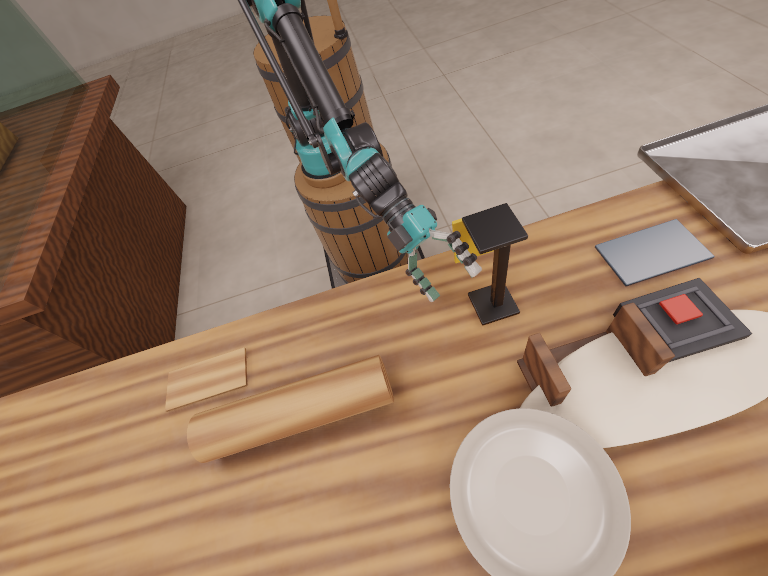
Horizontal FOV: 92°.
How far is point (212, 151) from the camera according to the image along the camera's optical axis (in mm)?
2998

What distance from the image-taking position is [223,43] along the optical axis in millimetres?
4174

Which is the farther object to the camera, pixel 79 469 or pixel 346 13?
pixel 346 13

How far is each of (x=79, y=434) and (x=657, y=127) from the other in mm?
2928

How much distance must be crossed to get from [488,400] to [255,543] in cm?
46.2

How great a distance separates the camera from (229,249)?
233.8 cm

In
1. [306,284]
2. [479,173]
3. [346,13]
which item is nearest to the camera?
[306,284]

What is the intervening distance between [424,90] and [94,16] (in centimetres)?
419.0

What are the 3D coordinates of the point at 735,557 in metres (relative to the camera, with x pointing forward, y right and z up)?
(0.501, 0.471, -0.361)

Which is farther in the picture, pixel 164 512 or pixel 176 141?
pixel 176 141

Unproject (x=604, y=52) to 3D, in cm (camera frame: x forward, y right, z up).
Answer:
(268.8, 158.6, 169.4)

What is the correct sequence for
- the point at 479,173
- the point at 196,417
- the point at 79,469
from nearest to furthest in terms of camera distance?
the point at 196,417, the point at 79,469, the point at 479,173

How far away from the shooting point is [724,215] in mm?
777

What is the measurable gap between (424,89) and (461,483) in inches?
116.16

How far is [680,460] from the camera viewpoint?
1.871 feet

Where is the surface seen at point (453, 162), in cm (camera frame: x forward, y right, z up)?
(236.9, 44.1, 79.5)

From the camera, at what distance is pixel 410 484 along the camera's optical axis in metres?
0.624

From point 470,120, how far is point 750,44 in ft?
6.039

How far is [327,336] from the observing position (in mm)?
811

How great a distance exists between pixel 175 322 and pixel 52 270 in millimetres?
844

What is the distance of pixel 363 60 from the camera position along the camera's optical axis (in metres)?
3.327

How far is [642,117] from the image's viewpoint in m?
2.257

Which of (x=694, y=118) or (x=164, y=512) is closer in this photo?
(x=164, y=512)
